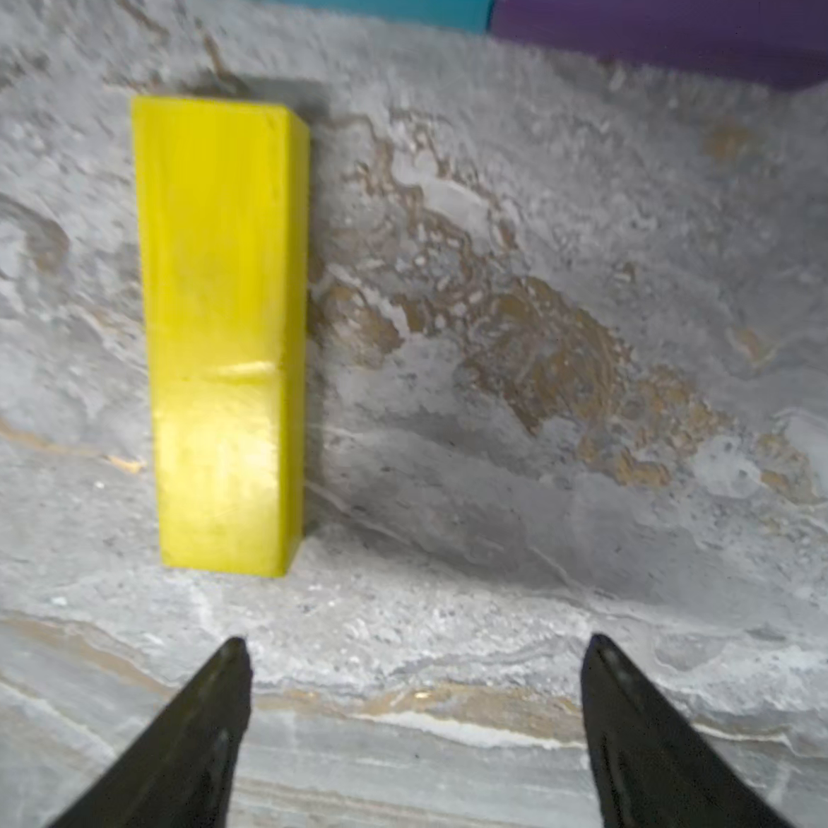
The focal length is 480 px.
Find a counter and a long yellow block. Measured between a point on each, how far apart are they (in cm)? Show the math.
Counter: at (643, 348), depth ≈ 10.6 cm
Long yellow block: at (222, 331), depth ≈ 9.4 cm
Offset in the image plane ≈ 8.9 cm
Depth offset = 10.6 - 9.4 = 1.2 cm
Total distance = √(offset in the image plane² + depth offset²) = √(8.9² + 1.2²) = 9.0 cm
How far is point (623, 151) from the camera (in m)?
0.097
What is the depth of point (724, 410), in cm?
10.9
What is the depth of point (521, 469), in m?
0.114
